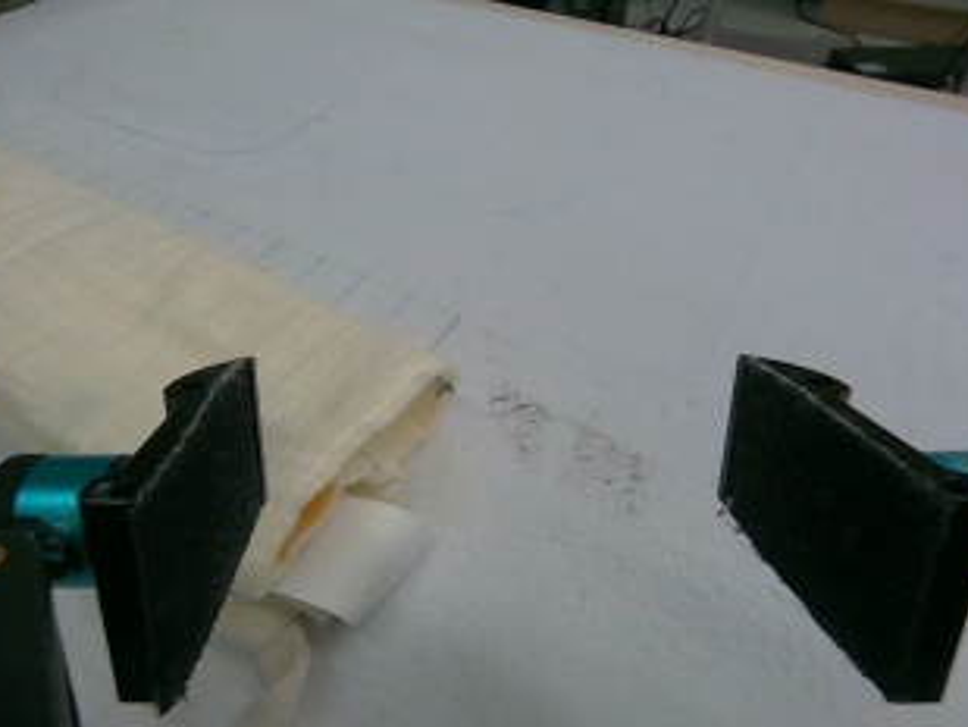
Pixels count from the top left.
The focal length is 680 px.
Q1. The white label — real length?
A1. 3.2 cm.

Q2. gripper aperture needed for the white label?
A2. Around 2.3 cm across.

